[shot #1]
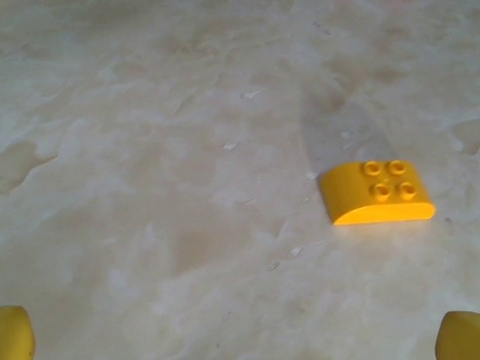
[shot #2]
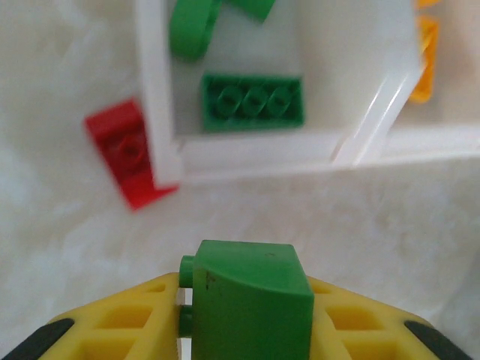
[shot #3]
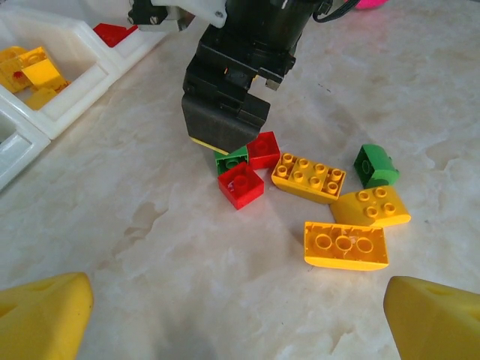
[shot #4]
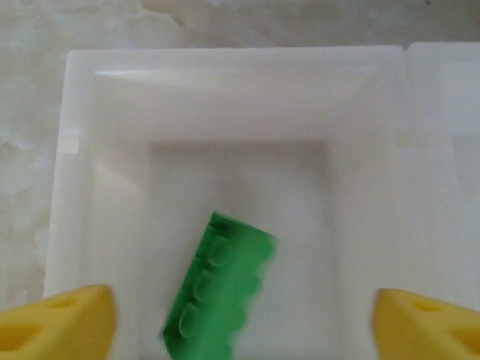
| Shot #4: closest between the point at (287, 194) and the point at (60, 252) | the point at (60, 252) |
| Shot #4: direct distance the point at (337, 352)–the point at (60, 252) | 5 inches |
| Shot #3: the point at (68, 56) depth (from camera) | 14 inches |
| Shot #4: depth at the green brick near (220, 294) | 6 inches |
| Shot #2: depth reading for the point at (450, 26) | 9 inches |
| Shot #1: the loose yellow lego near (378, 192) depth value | 9 inches |
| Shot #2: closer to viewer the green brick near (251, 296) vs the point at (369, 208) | the green brick near (251, 296) |
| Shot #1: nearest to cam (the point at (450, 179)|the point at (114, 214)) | the point at (114, 214) |
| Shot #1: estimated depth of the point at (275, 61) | 13 inches |
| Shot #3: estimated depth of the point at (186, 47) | 17 inches |
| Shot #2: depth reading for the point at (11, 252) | 7 inches |
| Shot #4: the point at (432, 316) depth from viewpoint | 3 inches |
